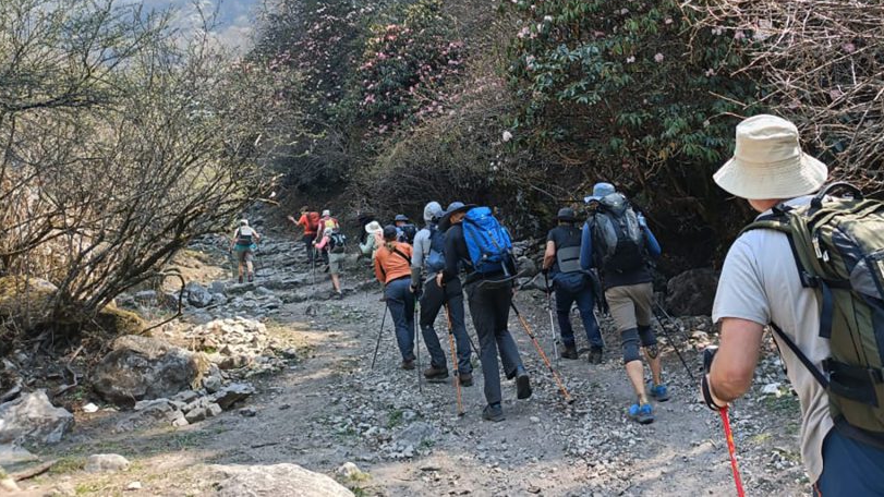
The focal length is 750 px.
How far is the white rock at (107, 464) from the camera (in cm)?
564.5
